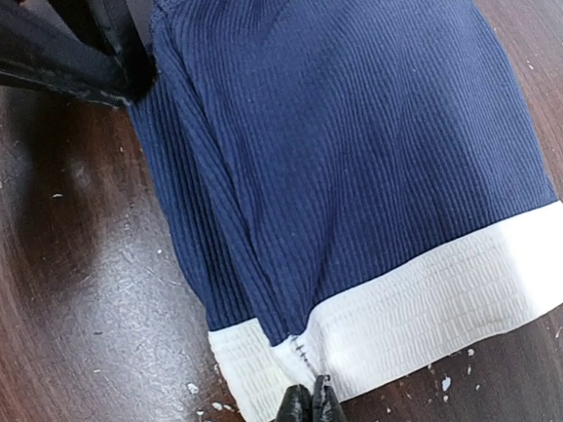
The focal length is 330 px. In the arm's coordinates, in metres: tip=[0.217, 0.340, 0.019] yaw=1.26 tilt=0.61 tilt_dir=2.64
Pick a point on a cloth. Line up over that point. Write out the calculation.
Cloth: pixel (369, 220)
Spot straight below the gripper: (307, 391)
Error right in the picture ≈ 0.019 m
Error up in the picture ≈ 0.055 m
Picture right, in the arm's axes = (cos(yaw), sin(yaw)) = (cos(1.26), sin(1.26)) = (0.306, 0.952)
Picture up, in the arm's axes = (-sin(yaw), cos(yaw)) = (-0.952, 0.306)
Move = error right × picture right + error up × picture up = 0.019 × (0.306, 0.952) + 0.055 × (-0.952, 0.306) = (-0.047, 0.035) m
New position = tip + move = (0.217, 0.340) + (-0.047, 0.035) = (0.170, 0.375) m
Distance to move = √((-0.047)² + 0.035²) = 0.059 m
Already lined up (within 0.02 m)? 0.059 ≥ 0.02, so no
